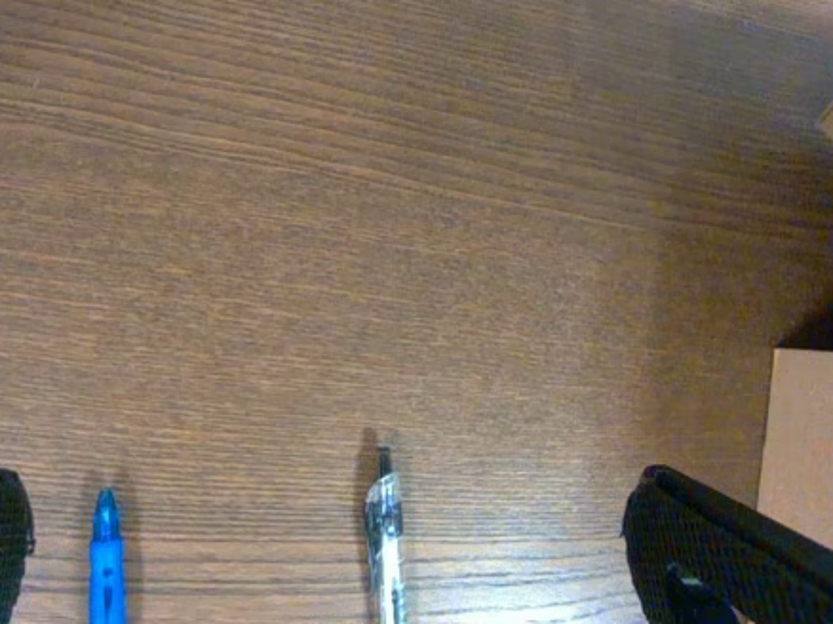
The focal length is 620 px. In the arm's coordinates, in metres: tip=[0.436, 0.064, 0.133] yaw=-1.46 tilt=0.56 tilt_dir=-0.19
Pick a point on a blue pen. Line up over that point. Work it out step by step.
Blue pen: pixel (105, 539)
Going straight down, the gripper lands at: (268, 398)
Error right in the picture ≈ -0.056 m
Error up in the picture ≈ -0.047 m
Picture right, in the arm's axes = (cos(yaw), sin(yaw)) = (cos(-1.46), sin(-1.46)) = (0.111, -0.994)
Picture up, in the arm's axes = (-sin(yaw), cos(yaw)) = (0.994, 0.111)
Move = error right * picture right + error up * picture up = -0.056 * (0.111, -0.994) + (-0.047) * (0.994, 0.111) = (-0.053, 0.050) m
New position = tip + move = (0.436, 0.064) + (-0.053, 0.050) = (0.383, 0.114) m
Length of the move = sqrt((-0.053)^2 + 0.050^2) = 0.073 m
Lined up before moving (within 0.02 m)? 0.073 >= 0.02, so no
